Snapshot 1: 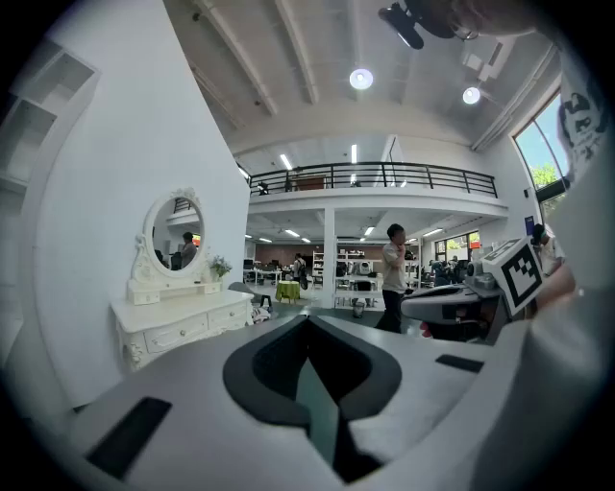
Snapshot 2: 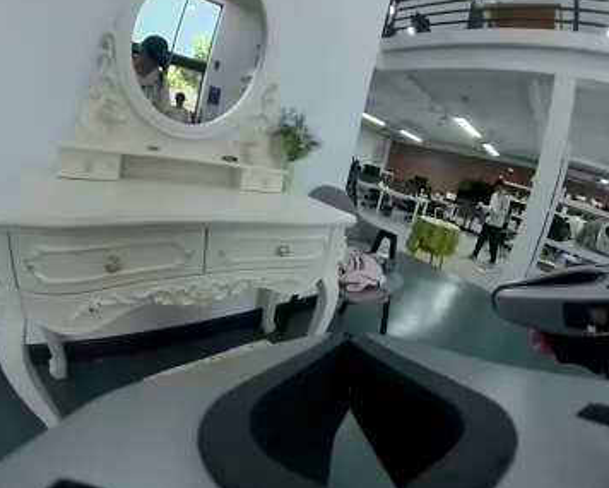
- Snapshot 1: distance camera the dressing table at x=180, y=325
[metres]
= 0.71
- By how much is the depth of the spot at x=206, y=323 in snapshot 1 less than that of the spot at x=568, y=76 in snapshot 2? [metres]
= 0.41
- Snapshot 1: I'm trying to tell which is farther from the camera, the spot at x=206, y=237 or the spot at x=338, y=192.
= spot at x=338, y=192
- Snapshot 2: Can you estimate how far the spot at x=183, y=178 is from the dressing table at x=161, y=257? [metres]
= 0.43
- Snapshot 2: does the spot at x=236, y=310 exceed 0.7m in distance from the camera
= Yes
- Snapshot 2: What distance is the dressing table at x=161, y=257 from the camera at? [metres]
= 0.60
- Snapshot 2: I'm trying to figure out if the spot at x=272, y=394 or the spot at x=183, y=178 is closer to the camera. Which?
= spot at x=272, y=394
